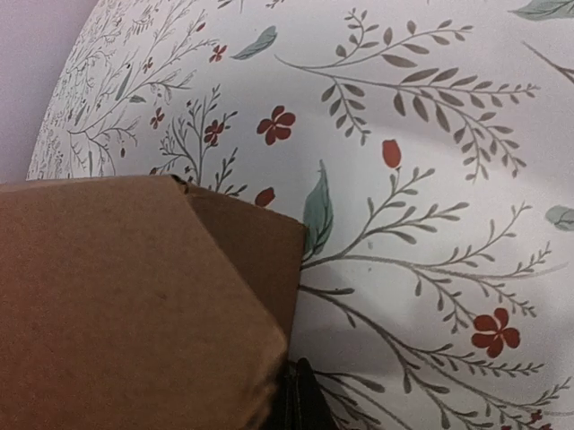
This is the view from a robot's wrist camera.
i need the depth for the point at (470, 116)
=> Its depth is about 7.9 cm.
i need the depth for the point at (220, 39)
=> Its depth is about 14.9 cm.
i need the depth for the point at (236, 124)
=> Its depth is about 12.9 cm.
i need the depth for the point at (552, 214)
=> Its depth is about 6.2 cm.
